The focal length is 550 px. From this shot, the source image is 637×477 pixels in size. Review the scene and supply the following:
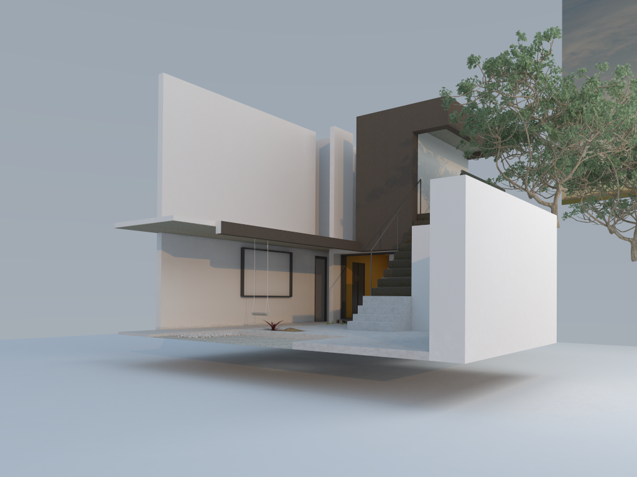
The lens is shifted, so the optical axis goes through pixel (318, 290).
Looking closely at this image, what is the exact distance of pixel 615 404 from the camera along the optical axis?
7.58 metres

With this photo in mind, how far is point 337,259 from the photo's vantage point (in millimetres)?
16261

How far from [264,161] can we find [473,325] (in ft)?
31.3

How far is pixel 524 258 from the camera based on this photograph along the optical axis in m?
8.68

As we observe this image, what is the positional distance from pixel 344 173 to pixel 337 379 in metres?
8.55

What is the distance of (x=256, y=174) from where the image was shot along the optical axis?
14.7 metres

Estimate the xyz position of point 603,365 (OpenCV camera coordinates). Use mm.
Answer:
(6248, 1649, 12030)

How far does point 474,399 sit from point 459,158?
414 inches

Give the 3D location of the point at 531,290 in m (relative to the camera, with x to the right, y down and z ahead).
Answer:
(3.47, 0.00, 8.95)

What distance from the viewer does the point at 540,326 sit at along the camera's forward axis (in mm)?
9328

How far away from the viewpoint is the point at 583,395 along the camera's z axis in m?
8.23

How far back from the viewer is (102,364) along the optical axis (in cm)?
1149

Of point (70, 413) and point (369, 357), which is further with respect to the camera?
point (369, 357)

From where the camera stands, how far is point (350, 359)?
1274cm

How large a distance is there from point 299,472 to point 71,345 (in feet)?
44.1

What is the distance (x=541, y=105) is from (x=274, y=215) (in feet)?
23.8

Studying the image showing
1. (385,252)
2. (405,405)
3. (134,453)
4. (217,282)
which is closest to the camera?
(134,453)

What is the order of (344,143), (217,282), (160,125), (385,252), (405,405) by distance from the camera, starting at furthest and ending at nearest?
(344,143)
(385,252)
(217,282)
(160,125)
(405,405)

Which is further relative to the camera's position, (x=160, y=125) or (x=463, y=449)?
(x=160, y=125)

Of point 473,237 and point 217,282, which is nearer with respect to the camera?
point 473,237

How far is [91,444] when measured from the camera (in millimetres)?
5359

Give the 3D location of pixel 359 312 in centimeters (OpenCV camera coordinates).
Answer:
(92, 50, 1217)

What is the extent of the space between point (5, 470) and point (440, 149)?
1367 cm
